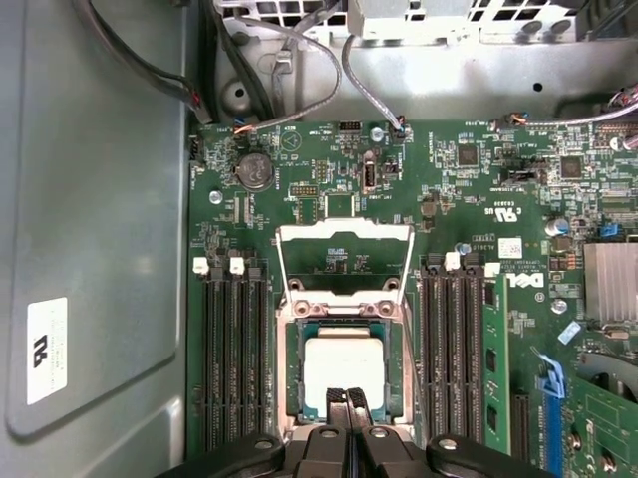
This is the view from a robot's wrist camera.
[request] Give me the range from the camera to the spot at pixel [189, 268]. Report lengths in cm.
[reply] ~23.0 cm
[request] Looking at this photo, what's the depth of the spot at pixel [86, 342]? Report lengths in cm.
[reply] ~14.1 cm
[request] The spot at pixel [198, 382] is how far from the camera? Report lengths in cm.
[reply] ~22.7 cm
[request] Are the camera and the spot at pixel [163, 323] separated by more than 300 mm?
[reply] no
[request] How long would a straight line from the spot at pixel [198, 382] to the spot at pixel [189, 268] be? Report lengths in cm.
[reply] ~6.6 cm
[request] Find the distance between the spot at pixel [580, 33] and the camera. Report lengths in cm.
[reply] ~18.2 cm
